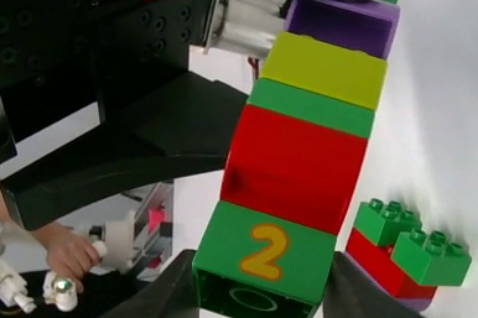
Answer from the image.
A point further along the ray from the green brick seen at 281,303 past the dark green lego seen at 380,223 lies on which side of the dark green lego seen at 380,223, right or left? Right
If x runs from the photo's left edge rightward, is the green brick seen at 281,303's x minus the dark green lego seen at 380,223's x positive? No
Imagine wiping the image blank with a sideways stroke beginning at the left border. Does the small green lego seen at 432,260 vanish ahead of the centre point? No
